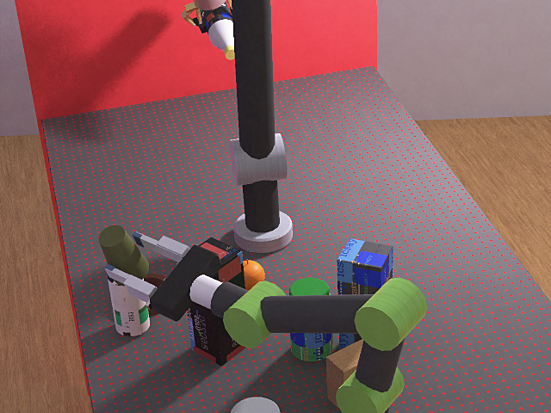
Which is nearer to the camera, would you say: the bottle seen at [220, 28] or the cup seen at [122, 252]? the cup
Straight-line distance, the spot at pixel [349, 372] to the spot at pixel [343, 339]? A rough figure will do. 16 cm
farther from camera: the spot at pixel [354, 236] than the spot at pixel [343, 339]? yes
